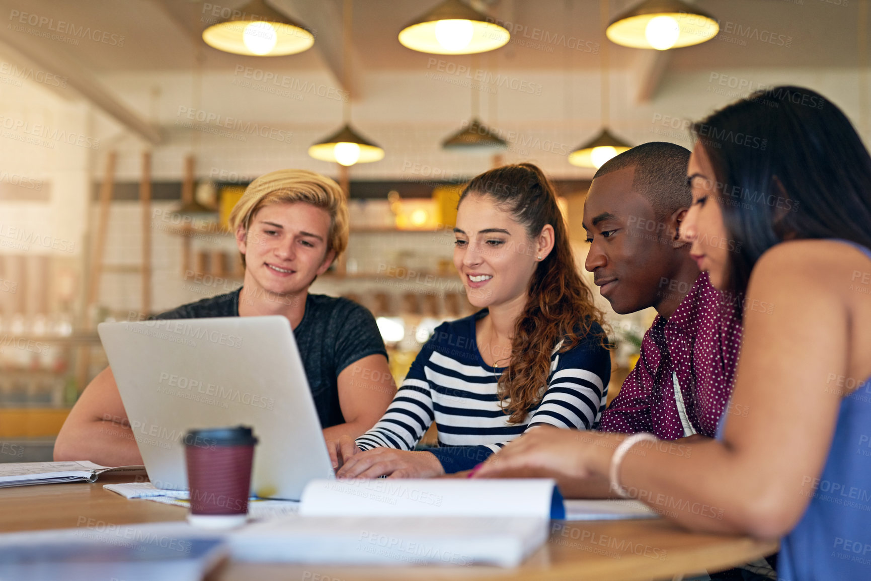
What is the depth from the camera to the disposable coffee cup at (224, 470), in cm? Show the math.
Edges: (220, 427), (220, 527)
Actual size across the view ≈ 11.5 cm
Apparent size = 527 - 427 = 100 px
Focal length ≈ 790 px
Distance from the camera = focal length · actual size / apparent size = 790 · 11.5 / 100 = 90.8 cm
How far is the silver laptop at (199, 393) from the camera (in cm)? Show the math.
Edges: (99, 326), (332, 476)
Actual size across the view ≈ 41.1 cm
Apparent size = √((332 - 99)² + (476 - 326)²) = 277 px
Distance from the camera = focal length · actual size / apparent size = 790 · 41.1 / 277 = 117.2 cm
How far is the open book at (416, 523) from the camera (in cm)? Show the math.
Edges: (230, 535), (547, 535)
Actual size across the view ≈ 35.0 cm
Apparent size = 547 - 230 = 317 px
Distance from the camera = focal length · actual size / apparent size = 790 · 35.0 / 317 = 87.2 cm
